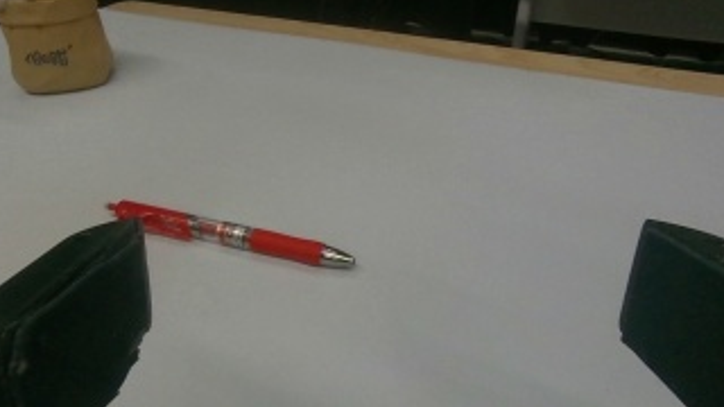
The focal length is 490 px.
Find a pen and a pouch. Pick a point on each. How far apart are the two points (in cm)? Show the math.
Pen: at (229, 236), depth: about 25.2 cm
Pouch: at (57, 35), depth: about 39.6 cm
Offset across the image: about 23.1 cm
Depth offset = 39.6 - 25.2 = 14.4 cm
Total distance = sqrt(offset across the image^2 + depth offset^2) = sqrt(23.1^2 + 14.4^2) = 27.2 cm
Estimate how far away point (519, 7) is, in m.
1.644
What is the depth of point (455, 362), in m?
0.196
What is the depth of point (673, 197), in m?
0.270
